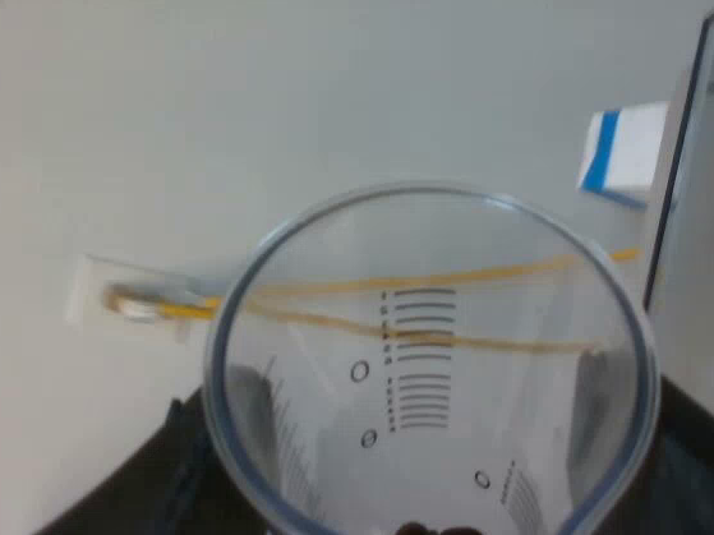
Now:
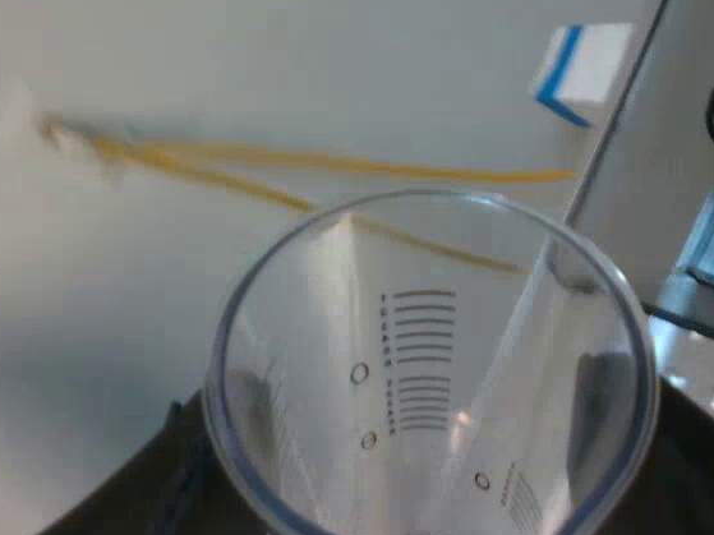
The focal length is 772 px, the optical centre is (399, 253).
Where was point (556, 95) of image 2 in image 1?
[604, 182]
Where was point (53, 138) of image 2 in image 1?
[117, 309]
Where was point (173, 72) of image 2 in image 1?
[224, 224]
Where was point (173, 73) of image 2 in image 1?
[225, 225]
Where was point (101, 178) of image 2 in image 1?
[169, 340]
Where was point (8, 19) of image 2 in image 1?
[63, 206]
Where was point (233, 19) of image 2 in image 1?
[275, 163]
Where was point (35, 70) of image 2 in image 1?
[94, 249]
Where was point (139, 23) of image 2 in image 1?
[187, 185]
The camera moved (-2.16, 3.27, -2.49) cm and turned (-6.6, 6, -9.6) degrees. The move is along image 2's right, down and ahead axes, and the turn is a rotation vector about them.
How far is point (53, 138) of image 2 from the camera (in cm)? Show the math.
Match in image 1: (117, 309)
Lens distortion: small
Without the rotation = (117, 309) rotated by (6.6, -6, 9.6) degrees = (23, 164)
Parallax in x = 23 - 53 = -30 px
Pixels from centre = 23 - 399 = -376 px
Depth = (focal length * move right - pixels from centre * move ahead) / parallax = (772 * (-2.16) - (-376) * (-2.49)) / (-30) = (-1667.52 - 936.24) / (-30) = -2603.76 / (-30) = 86.8 cm
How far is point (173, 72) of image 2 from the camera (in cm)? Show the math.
Match in image 1: (224, 224)
Lens distortion: small
Without the rotation = (224, 224) rotated by (6.6, -6, 9.6) degrees = (149, 95)
Parallax in x = 149 - 173 = -24 px
Pixels from centre = 149 - 399 = -250 px
Depth = (focal length * move right - pixels from centre * move ahead) / parallax = (772 * (-2.16) - (-250) * (-2.49)) / (-24) = (-1667.52 - 622.5) / (-24) = -2290.02 / (-24) = 95.4 cm
